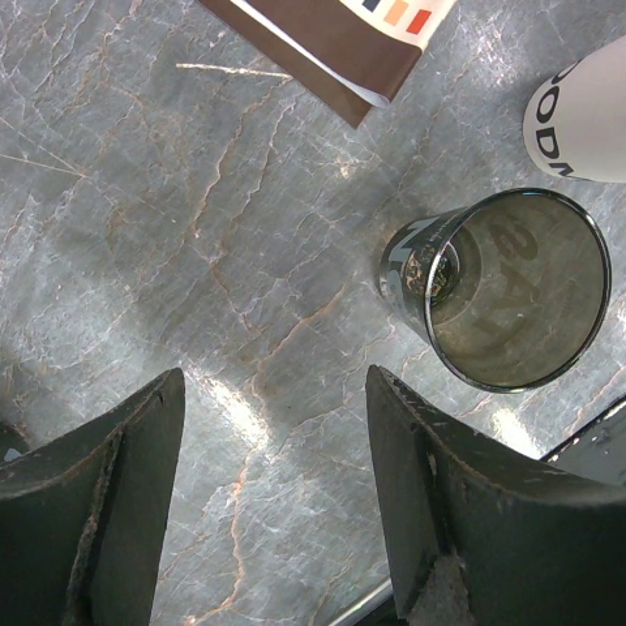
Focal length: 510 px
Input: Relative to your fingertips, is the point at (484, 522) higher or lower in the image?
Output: Lower.
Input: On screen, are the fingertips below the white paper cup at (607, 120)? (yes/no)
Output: Yes.
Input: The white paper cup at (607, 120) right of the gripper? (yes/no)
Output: yes
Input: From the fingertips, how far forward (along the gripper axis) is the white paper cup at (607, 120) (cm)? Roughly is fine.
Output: 14 cm forward.
